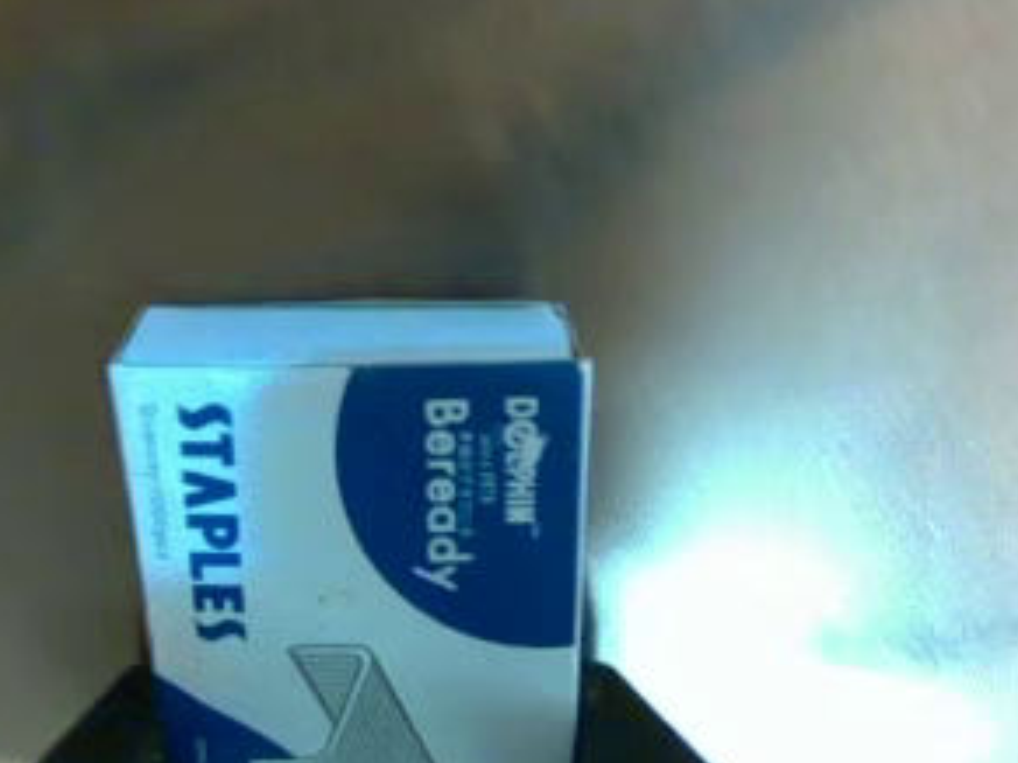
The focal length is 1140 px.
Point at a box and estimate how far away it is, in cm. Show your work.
Location: (348, 432)
Edges: (152, 638), (578, 638)
Apparent size = 578 - 152 = 426 px
Real size ~ 2.9 cm
Distance = focal length * real size / apparent size = 1140 * 2.9 / 426 = 7.8 cm
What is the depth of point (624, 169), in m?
0.082
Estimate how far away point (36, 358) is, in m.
0.086
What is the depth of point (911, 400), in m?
0.088
